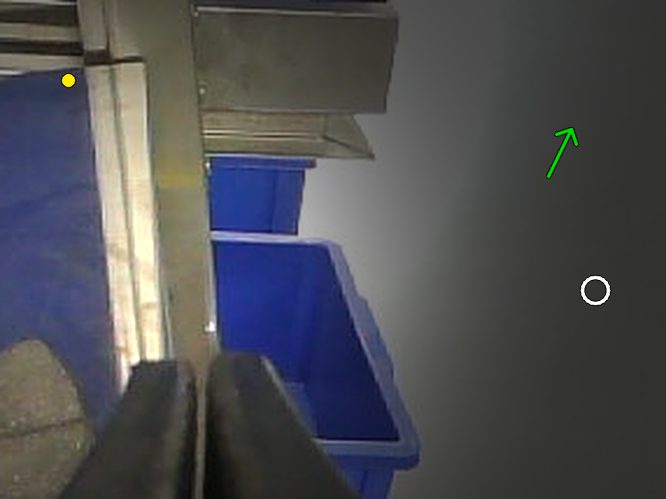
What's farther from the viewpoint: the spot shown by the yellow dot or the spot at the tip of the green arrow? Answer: spot at the tip of the green arrow
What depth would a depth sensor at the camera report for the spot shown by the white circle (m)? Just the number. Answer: 2.08
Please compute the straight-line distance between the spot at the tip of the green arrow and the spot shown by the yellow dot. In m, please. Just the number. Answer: 2.18
